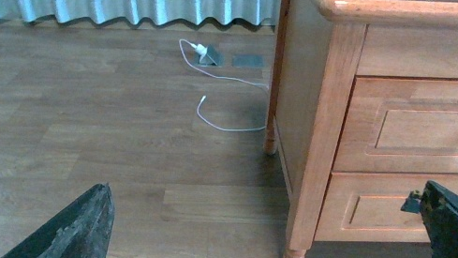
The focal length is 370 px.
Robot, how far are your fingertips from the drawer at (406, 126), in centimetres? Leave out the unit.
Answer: 44.3
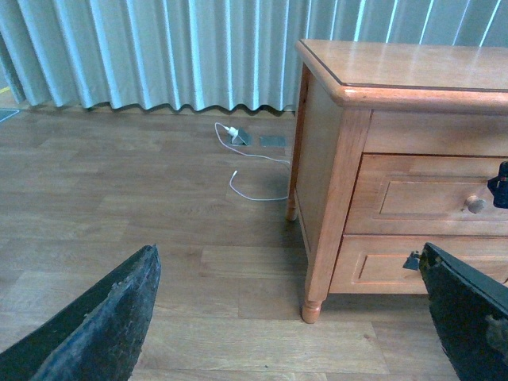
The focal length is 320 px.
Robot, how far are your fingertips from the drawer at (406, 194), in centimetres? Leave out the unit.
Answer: 44.1
